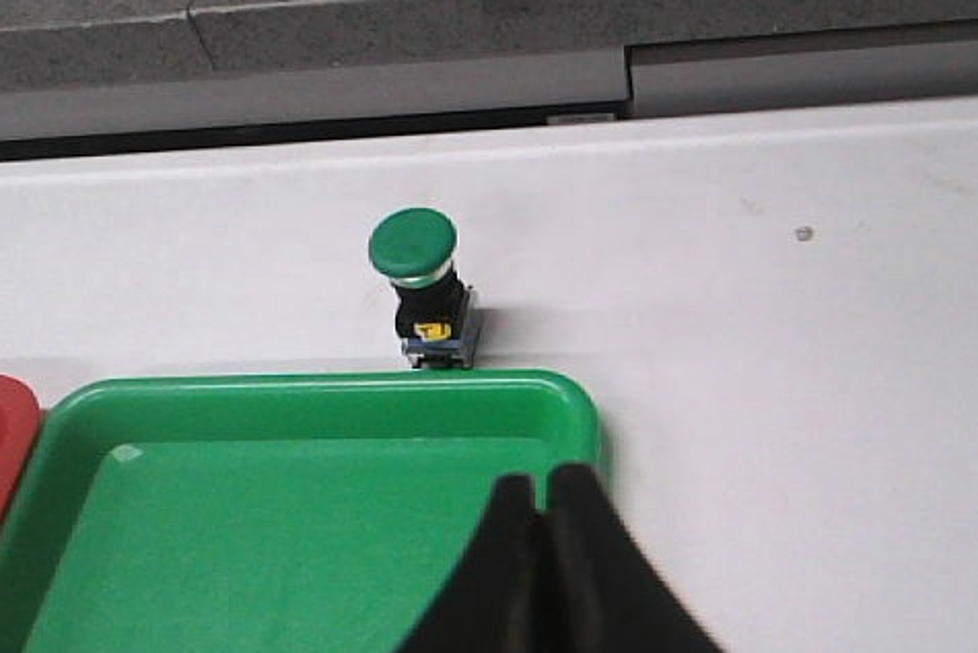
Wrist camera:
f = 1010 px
[INFO] the green tray at pixel (219, 551) separation from fingertips (inches): 14
[INFO] jaw tip to the green button at pixel (410, 244) distance (inches): 13
